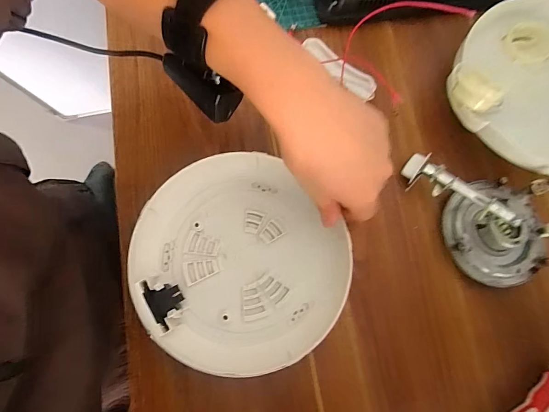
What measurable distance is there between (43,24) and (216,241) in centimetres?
26.0

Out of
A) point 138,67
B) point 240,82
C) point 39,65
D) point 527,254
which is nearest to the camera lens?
point 240,82

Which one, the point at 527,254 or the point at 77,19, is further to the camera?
the point at 527,254

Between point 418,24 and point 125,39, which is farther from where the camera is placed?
point 418,24

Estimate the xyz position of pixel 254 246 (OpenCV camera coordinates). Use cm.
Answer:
(-2.1, 4.2, 34.0)

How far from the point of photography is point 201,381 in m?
0.33

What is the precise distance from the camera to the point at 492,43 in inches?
15.22

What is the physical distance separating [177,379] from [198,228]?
147 millimetres

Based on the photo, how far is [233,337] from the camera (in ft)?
1.04

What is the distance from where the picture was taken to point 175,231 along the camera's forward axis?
34.3cm

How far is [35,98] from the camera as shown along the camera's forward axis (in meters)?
0.99

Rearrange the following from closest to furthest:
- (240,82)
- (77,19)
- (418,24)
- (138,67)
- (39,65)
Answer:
(240,82) → (77,19) → (138,67) → (418,24) → (39,65)

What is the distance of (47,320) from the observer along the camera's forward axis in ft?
0.86

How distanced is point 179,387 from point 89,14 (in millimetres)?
360

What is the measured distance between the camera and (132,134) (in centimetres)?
37.3

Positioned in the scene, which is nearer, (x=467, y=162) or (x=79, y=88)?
(x=467, y=162)

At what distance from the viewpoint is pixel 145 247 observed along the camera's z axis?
319 millimetres

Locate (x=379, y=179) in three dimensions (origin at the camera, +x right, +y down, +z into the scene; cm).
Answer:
(8.2, -2.1, 25.9)

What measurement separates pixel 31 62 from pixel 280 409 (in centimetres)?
122.2

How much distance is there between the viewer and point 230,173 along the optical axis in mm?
342

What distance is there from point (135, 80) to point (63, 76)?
918mm

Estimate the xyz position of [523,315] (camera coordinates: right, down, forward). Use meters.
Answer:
(0.256, 0.113, 0.343)

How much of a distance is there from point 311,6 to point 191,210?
300 mm
